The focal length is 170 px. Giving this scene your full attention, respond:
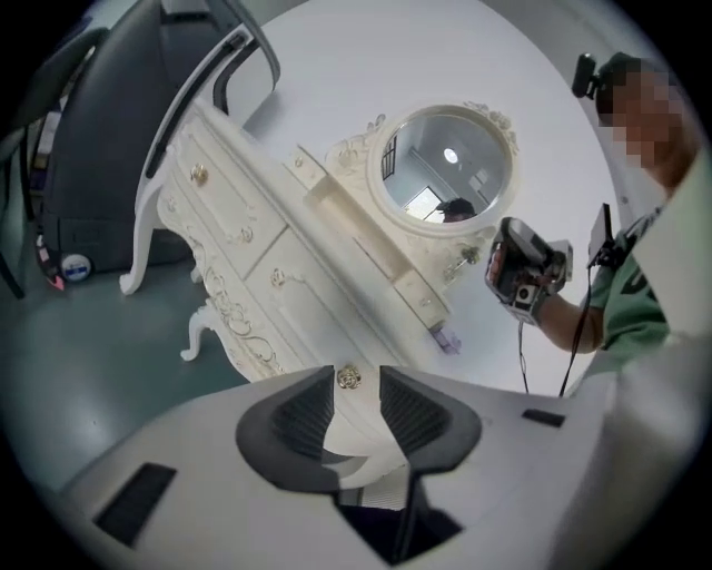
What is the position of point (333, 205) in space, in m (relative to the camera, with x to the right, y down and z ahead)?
(-0.069, -0.262, 0.510)

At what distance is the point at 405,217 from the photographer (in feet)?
1.737

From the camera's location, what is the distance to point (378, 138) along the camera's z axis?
1.663 feet

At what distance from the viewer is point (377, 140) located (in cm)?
50.9

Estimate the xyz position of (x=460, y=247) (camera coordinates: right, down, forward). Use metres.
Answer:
(0.348, -0.129, 0.497)

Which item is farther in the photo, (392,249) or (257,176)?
(392,249)

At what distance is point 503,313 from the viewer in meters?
0.565

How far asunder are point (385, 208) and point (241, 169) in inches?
17.46

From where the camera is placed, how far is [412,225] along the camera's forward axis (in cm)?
52.8

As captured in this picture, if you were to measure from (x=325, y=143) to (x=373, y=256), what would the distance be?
0.516 meters

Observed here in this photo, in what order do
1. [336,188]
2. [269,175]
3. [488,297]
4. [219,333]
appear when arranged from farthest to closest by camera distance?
[488,297]
[336,188]
[219,333]
[269,175]

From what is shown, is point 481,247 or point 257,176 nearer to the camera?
point 257,176

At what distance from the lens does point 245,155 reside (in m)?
0.187

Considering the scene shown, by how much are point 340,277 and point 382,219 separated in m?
0.425

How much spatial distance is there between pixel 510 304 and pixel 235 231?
0.471 m

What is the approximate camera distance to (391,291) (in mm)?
473

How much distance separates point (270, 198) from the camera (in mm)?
201

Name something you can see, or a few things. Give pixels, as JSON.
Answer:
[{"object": "drawer", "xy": [353, 421]}]
